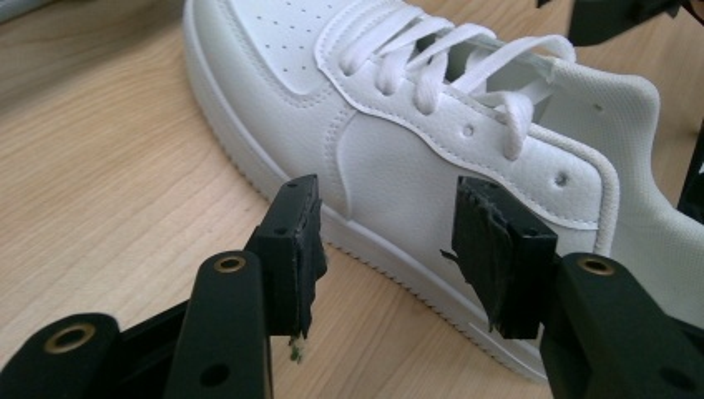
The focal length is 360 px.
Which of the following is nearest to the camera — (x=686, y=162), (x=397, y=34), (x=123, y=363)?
(x=123, y=363)

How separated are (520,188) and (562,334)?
45mm

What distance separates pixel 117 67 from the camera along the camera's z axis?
0.17 meters

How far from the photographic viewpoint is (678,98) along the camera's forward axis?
1.088ft

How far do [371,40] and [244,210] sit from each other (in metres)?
0.09

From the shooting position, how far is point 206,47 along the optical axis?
0.15m

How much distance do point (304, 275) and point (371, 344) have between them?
10.4cm

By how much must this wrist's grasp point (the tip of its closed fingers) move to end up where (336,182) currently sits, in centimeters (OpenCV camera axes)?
(-1.6, -0.9, 3.3)

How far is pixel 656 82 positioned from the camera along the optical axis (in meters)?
0.33

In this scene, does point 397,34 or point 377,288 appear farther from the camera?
point 377,288

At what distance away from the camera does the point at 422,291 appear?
0.17 metres

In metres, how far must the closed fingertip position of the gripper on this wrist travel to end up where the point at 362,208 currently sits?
0.04

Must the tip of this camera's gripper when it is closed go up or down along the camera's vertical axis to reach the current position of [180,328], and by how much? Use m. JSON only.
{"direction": "down", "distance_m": 0.023}

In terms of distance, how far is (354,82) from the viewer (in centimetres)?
13.3

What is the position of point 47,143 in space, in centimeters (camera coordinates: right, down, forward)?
(-13.2, -2.4, 15.4)

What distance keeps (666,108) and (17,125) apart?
1.504 ft

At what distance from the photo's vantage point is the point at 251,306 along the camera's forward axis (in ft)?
0.20

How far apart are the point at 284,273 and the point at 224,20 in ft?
0.40

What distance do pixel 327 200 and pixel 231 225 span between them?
5.0 centimetres

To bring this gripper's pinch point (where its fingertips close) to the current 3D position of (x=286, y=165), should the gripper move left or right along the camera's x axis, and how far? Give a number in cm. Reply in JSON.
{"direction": "left", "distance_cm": 3.7}

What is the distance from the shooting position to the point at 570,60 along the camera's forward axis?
13.1 cm

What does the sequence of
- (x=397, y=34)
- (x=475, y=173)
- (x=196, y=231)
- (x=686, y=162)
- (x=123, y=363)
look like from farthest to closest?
(x=686, y=162) → (x=196, y=231) → (x=397, y=34) → (x=475, y=173) → (x=123, y=363)

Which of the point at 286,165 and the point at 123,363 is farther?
the point at 286,165

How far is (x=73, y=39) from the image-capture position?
173 millimetres

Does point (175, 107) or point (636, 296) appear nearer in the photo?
point (636, 296)

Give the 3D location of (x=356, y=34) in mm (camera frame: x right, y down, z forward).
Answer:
(2, -64, 140)

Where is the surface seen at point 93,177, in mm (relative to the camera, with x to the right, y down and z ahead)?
(-113, -10, 156)
